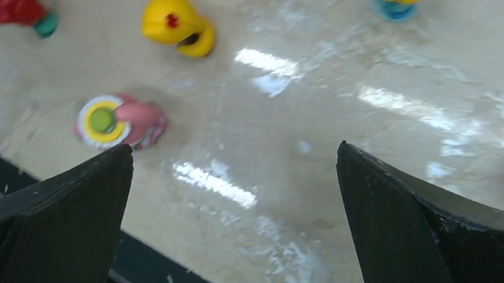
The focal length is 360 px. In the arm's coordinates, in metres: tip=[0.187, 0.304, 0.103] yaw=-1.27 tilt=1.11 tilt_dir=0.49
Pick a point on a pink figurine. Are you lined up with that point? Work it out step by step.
Pink figurine: pixel (114, 119)
Spot straight below the gripper: (283, 162)
Offset right in the picture ~ -0.091 m
Offset up in the picture ~ 0.025 m
Picture right, in the arm's axes = (cos(yaw), sin(yaw)) = (cos(-1.27), sin(-1.27)) = (0.296, -0.955)
Picture up, in the arm's axes = (-sin(yaw), cos(yaw)) = (0.955, 0.296)
Move = offset right * picture right + offset up * picture up = -0.091 * (0.296, -0.955) + 0.025 * (0.955, 0.296) = (-0.003, 0.094) m
Target = tip + move = (0.187, 0.304) + (-0.003, 0.094) = (0.184, 0.398) m
Distance to move = sqrt((-0.003)**2 + 0.094**2) = 0.094 m
Lined up (within 0.02 m)? 0.094 >= 0.02, so no
